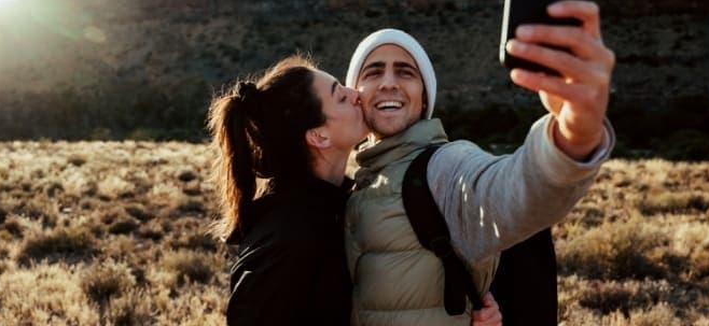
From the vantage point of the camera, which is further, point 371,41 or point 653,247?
point 653,247

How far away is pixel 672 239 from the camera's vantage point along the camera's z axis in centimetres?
873

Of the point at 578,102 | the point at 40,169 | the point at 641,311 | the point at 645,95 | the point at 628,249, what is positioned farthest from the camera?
the point at 645,95

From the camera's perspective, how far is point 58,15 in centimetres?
6412

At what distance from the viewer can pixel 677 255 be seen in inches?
318

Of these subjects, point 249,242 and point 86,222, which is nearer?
point 249,242

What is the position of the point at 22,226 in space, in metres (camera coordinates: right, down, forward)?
(-5.77, 1.10, 10.04)

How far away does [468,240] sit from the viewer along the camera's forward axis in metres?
1.64

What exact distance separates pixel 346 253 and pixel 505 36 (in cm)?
126

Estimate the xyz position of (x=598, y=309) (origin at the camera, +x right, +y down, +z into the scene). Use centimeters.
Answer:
(274, 165, 641)

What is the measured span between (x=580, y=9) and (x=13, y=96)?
56030 mm

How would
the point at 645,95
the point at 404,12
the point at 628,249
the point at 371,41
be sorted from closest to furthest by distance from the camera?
the point at 371,41, the point at 628,249, the point at 645,95, the point at 404,12

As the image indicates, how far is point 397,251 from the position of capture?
1.88 metres

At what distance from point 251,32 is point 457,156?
181 feet

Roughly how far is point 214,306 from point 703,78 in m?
40.3

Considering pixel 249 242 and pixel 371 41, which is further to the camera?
pixel 371 41

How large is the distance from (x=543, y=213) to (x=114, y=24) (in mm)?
65967

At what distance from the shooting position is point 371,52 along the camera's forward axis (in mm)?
2479

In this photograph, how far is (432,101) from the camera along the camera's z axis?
2.44 m

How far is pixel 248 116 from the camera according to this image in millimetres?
2434

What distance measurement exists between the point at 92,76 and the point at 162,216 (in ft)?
149

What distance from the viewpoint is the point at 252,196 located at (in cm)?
244

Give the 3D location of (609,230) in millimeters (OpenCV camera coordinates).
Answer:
(3987, 1062, 8925)
